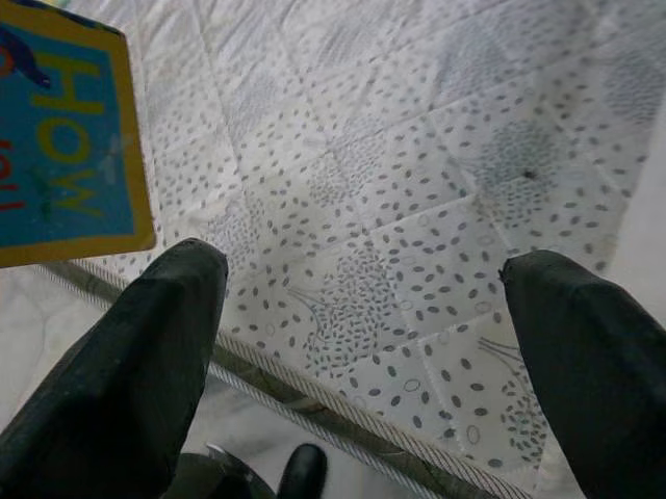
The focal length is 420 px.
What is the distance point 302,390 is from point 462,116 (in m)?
0.282

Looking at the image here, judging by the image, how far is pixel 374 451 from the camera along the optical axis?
1.064 ft

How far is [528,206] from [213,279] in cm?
31.3

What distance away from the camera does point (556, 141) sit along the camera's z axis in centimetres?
36.1

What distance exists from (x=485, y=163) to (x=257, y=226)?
216 mm

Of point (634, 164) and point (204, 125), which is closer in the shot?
point (634, 164)

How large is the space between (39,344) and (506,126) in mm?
1037

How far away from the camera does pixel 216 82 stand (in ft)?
1.709

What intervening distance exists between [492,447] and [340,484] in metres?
0.516

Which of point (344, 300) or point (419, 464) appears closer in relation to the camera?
point (419, 464)

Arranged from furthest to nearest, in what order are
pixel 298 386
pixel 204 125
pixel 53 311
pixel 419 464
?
pixel 53 311 > pixel 204 125 > pixel 298 386 > pixel 419 464

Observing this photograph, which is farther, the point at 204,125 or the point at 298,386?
the point at 204,125

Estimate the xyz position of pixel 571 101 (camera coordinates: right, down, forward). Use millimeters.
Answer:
(209, -130, 373)

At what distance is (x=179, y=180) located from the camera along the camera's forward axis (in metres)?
0.467

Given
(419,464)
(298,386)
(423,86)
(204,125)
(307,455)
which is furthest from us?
(307,455)

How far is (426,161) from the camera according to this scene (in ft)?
1.258

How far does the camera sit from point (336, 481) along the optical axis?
0.713m

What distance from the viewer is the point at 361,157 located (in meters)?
0.405

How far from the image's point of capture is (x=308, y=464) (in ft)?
2.373

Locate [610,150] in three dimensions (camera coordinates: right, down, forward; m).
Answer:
(0.225, -0.080, 0.345)

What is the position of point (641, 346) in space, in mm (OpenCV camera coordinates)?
(45, 15, 63)

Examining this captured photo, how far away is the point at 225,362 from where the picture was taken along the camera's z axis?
0.379 m

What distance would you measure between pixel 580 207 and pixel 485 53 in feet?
0.619
